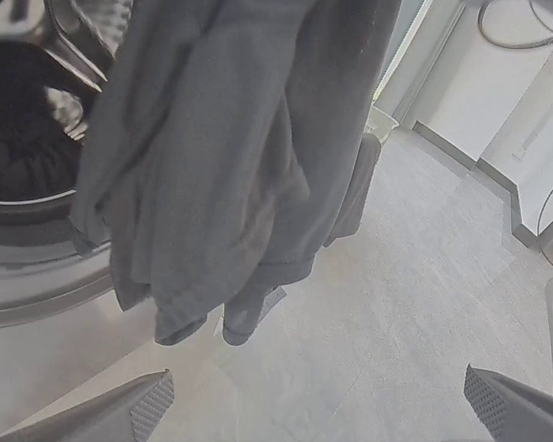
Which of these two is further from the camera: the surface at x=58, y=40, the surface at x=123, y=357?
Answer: The surface at x=123, y=357.
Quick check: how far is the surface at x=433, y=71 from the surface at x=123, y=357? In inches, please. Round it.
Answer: 93 in.
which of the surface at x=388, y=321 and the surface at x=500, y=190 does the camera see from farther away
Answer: The surface at x=500, y=190.
